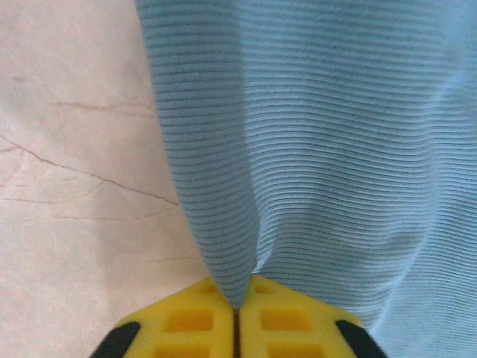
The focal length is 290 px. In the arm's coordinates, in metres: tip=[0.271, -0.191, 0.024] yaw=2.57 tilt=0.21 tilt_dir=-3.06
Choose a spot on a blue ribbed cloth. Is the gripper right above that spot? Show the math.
Blue ribbed cloth: pixel (223, 224)
Where the gripper would land: (233, 277)
Error right in the image ≈ -0.004 m
Error up in the image ≈ 0.027 m
Image right, in the arm's axes = (cos(yaw), sin(yaw)) = (cos(2.57), sin(2.57)) = (-0.841, 0.541)
Image up, in the arm's axes = (-sin(yaw), cos(yaw)) = (-0.541, -0.841)
Move = error right · image right + error up · image up = -0.004 · (-0.841, 0.541) + 0.027 · (-0.541, -0.841) = (-0.011, -0.025) m
Goal = tip + move = (0.271, -0.191) + (-0.011, -0.025) = (0.260, -0.216) m
Length of the move = √((-0.011)² + (-0.025)²) = 0.027 m
Lined up (within 0.02 m)? 0.027 ≥ 0.02, so no
